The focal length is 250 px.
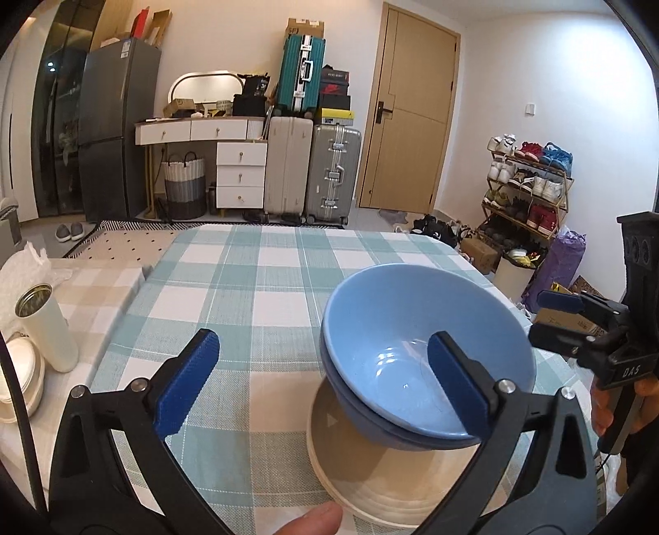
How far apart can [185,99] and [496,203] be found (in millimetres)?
2787

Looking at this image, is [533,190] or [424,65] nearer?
[533,190]

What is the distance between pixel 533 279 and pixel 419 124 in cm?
206.2

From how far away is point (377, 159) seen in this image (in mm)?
2609

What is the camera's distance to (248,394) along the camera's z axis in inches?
9.37

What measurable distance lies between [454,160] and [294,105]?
6.818ft

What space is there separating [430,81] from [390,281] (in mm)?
3106

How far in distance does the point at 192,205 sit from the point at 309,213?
1.011 m

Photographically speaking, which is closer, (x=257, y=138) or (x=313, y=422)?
(x=313, y=422)

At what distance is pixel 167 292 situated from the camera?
360mm

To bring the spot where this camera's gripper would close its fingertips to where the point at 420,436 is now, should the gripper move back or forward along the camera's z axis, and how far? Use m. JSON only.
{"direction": "back", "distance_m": 0.029}

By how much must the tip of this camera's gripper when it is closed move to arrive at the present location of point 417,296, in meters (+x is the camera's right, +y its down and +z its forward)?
(0.101, 0.004, 0.123)

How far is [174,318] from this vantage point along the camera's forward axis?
314mm

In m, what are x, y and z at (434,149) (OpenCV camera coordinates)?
(1.364, -1.334, 2.645)

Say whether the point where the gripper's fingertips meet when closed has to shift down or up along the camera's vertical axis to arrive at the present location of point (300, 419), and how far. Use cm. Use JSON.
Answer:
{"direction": "down", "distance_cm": 12.9}

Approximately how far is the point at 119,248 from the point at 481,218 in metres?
3.265

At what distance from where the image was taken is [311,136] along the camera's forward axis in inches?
71.19

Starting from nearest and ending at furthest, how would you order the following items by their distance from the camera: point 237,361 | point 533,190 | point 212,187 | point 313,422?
point 313,422 → point 237,361 → point 533,190 → point 212,187

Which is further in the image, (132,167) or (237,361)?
(132,167)

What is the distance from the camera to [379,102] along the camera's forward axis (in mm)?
2278

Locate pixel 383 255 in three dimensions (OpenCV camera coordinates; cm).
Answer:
(14.9, -1.0, 60.1)

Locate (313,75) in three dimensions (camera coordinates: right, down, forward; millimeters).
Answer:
(-67, -1453, 1617)

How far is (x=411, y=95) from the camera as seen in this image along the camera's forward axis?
227.2 centimetres

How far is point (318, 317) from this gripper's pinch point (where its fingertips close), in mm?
249

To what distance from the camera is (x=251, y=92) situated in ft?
5.318

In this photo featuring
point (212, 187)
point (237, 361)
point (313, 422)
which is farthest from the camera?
point (212, 187)

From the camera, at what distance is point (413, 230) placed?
228.3 centimetres
